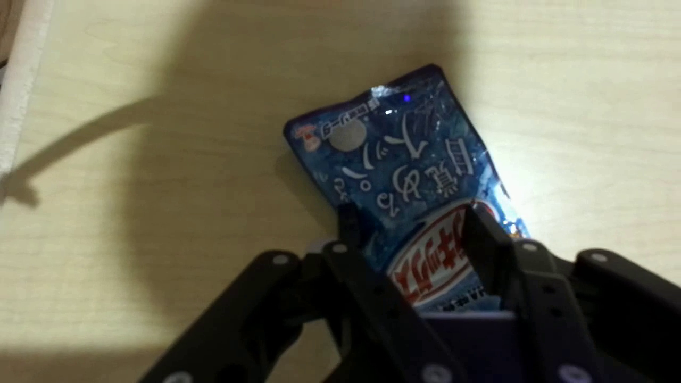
- Please tell me whether point x=366, y=104 or point x=57, y=21 is farther from the camera. Use a full sentence.
- Comparing point x=366, y=104 with point x=57, y=21, the object at greater depth is point x=57, y=21.
- How far does the camera sit from the blue sachet located at x=399, y=173, in cm? Use a full sentence.
- The camera's distance to the blue sachet located at x=399, y=173 comes out to 16.3 cm.
- For the log: distance between point x=468, y=180 and the blue sachet located at x=399, y=173, in cm? Use a full sentence.
- The direct distance between point x=468, y=180 and the blue sachet located at x=399, y=173 works out to 2.9 cm.
- Can you see whether point x=74, y=39 or point x=479, y=287 is farther from the camera? Use a full sentence.
- Between point x=479, y=287 and point x=74, y=39, the one that lies farther from the camera is point x=74, y=39.
- I'd like the distance from the camera to point x=447, y=87. (in cm) Use a full sentence.
- Point x=447, y=87 sits 17.1 cm from the camera.
- How far from the camera would you say point x=468, y=180 is, in cm? Use a full sentence.
- The photo places point x=468, y=180 at a depth of 16.2 cm.
